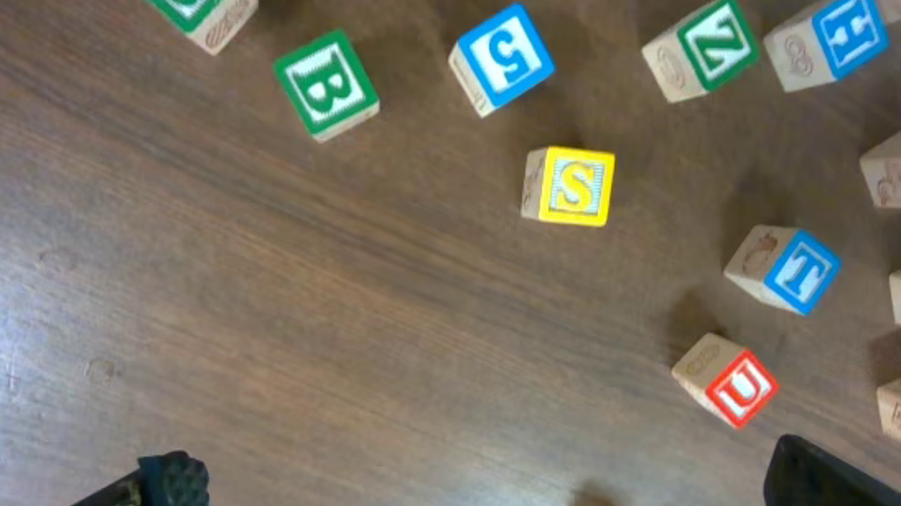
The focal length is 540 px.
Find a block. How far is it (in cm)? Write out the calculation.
Location: (499, 60)
Endpoints: (480, 25), (521, 95)
Apparent span = sqrt((521 - 480)**2 + (95 - 25)**2) = 81 px
True span ~ 3.1 cm
Depth = focal length * true span / apparent span = 540 * 3.1 / 81 = 20.7 cm
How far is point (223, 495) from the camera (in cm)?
25.8
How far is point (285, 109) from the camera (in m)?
0.231
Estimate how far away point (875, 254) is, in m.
0.289
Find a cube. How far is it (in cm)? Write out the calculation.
Location: (570, 173)
Endpoints: (525, 181), (611, 191)
Apparent span = sqrt((611 - 525)**2 + (191 - 181)**2) = 87 px
True span ~ 3.7 cm
Depth = focal length * true span / apparent span = 540 * 3.7 / 87 = 23.0 cm
